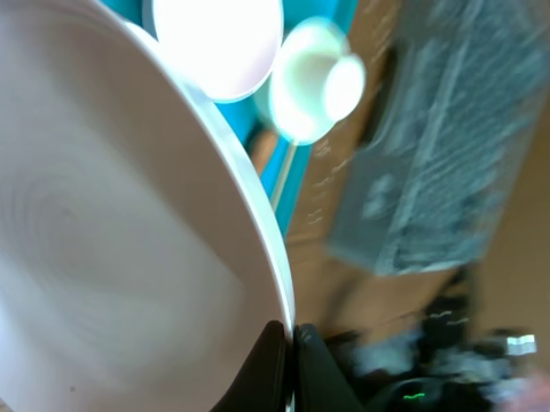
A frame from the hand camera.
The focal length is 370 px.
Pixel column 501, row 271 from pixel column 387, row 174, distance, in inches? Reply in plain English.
Best guess: 26.1 inches.
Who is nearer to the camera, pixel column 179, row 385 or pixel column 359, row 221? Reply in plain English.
Pixel column 179, row 385 is the nearer one.
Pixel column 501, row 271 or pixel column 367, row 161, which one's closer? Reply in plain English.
I'd say pixel column 367, row 161.
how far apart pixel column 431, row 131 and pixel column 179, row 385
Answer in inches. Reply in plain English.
18.0 inches
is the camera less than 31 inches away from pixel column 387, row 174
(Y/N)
Y.
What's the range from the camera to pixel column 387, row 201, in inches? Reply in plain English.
20.5 inches.
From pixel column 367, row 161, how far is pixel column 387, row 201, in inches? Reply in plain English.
Best guess: 2.7 inches.
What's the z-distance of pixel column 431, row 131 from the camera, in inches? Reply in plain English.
I'd estimate 19.2 inches.
